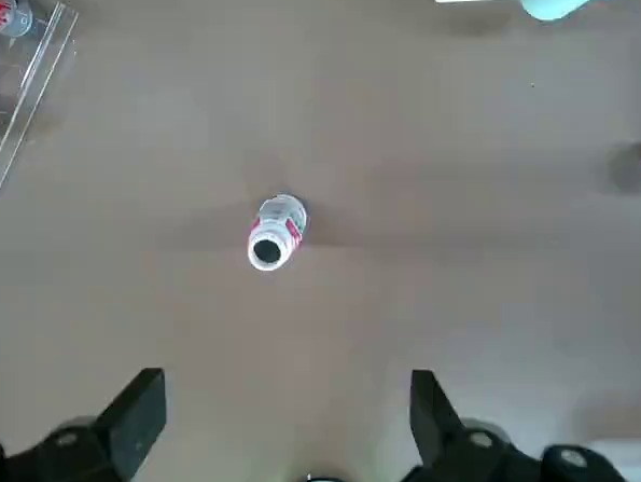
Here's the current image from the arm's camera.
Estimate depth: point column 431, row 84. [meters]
0.564 m
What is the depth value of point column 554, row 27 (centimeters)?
54.7 cm
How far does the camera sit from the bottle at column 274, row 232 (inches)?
17.1 in
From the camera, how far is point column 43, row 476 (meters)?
0.084 m
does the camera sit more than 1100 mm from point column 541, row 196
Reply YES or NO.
NO
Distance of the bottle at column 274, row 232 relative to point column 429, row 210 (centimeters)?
27.0 cm
